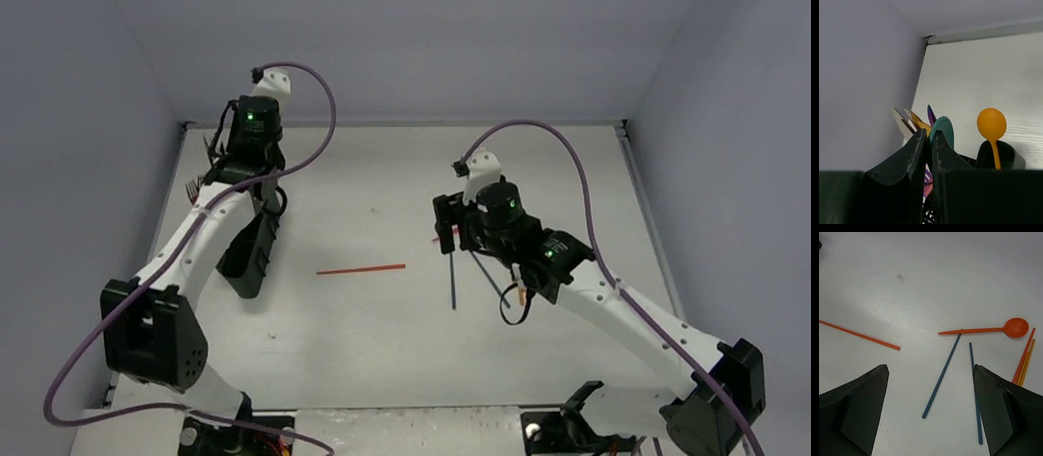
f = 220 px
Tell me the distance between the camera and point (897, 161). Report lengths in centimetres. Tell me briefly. About 8.9 centimetres from the camera.
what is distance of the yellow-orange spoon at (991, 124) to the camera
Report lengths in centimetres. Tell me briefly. 28.0 centimetres from the camera.
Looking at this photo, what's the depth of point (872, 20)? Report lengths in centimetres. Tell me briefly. Roughly 46.2 centimetres from the viewpoint.
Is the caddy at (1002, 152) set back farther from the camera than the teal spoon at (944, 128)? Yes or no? yes
